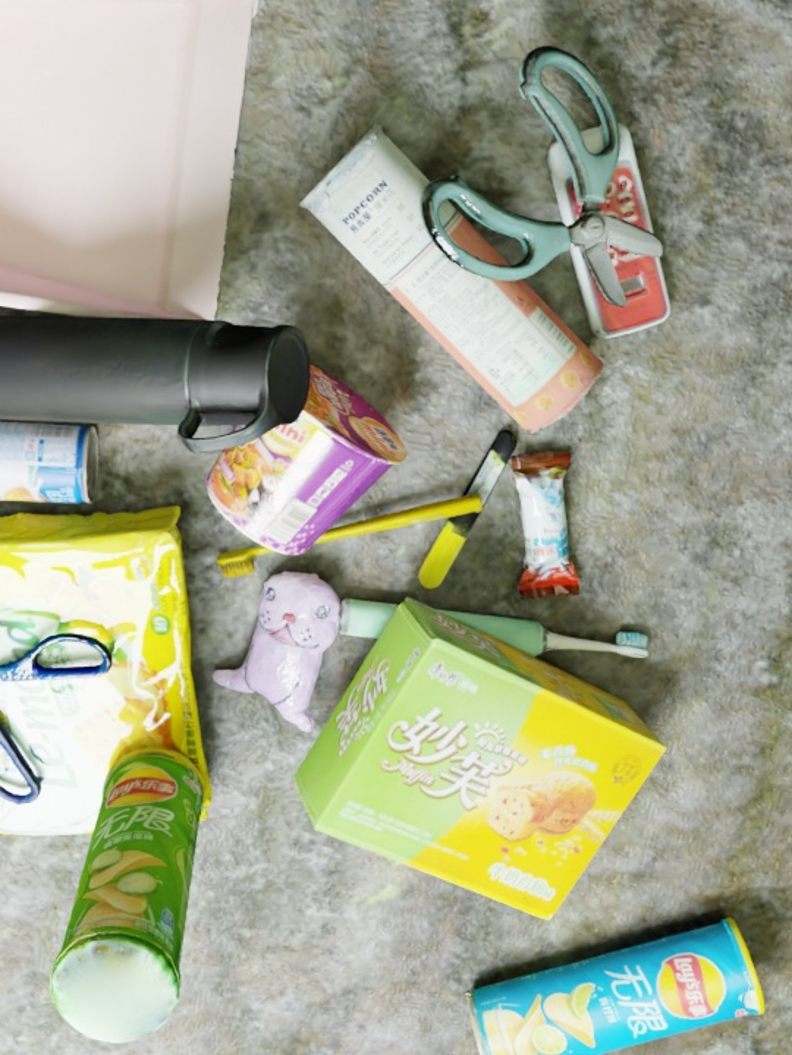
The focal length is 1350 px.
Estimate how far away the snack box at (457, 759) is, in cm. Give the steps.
Edge pixels: (339, 701), (609, 834)
Real size parallel to the image plane ≈ 20.9 cm
Size in the image = √((609 − 339)² + (834 − 701)²) = 301 px
Distance from the camera = focal length × real size / size in the image = 1350 × 20.9 / 301 = 93.7 cm
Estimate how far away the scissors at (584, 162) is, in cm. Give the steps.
Edge pixels: (591, 71), (450, 259)
Real size parallel to the image plane ≈ 14.8 cm
Size in the image = √((591 − 450)² + (259 − 71)²) = 235 px
Distance from the camera = focal length × real size / size in the image = 1350 × 14.8 / 235 = 85.0 cm
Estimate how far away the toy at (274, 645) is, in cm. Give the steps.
Edge pixels: (312, 573), (244, 692)
Real size parallel to the image plane ≈ 9.7 cm
Size in the image = √((312 − 244)² + (692 − 573)²) = 137 px
Distance from the camera = focal length × real size / size in the image = 1350 × 9.7 / 137 = 95.6 cm
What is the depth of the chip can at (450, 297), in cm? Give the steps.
Edge pixels: (337, 163), (575, 408)
Real size parallel to the image plane ≈ 22.1 cm
Size in the image = √((575 − 337)² + (408 − 163)²) = 342 px
Distance from the camera = focal length × real size / size in the image = 1350 × 22.1 / 342 = 87.2 cm
